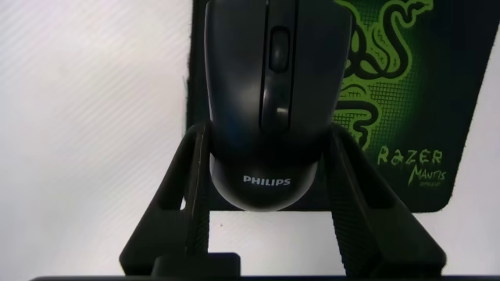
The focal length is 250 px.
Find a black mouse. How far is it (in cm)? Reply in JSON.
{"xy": [278, 40], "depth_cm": 9.1}
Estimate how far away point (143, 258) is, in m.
0.07
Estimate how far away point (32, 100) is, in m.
0.19
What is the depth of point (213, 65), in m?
0.10
